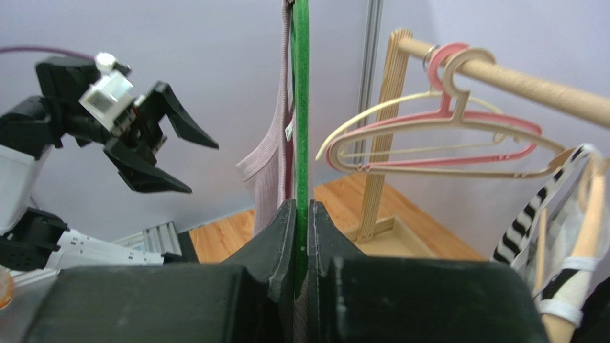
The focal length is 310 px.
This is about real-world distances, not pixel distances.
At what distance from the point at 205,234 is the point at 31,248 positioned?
1.505 ft

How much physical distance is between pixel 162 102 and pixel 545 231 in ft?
1.904

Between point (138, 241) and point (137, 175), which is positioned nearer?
point (137, 175)

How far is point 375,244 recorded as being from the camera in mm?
901

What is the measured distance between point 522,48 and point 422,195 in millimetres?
508

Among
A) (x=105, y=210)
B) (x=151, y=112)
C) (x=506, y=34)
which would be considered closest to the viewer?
(x=151, y=112)

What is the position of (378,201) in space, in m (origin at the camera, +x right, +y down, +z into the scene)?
(0.196, 0.079, 0.830)

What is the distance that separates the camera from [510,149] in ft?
2.354

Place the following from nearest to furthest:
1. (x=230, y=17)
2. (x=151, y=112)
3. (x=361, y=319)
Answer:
(x=361, y=319)
(x=151, y=112)
(x=230, y=17)

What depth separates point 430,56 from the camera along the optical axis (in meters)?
0.512

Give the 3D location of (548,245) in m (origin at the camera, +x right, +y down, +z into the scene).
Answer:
(0.340, 0.103, 0.431)

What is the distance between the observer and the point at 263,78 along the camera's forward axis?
2.907 ft

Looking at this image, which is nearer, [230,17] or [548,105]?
[548,105]

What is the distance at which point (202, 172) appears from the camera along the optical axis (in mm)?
944

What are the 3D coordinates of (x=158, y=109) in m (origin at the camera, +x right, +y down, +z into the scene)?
(-0.217, -0.092, 0.452)

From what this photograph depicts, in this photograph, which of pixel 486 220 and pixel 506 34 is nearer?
pixel 506 34

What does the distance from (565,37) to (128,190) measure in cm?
107.2

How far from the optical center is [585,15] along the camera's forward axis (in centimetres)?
54.1

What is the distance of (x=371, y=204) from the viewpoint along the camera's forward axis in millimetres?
831

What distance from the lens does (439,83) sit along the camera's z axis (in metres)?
0.508

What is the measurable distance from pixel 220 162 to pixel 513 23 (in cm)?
81.4

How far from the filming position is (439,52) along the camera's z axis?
481 mm

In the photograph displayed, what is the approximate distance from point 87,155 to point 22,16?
0.316 m
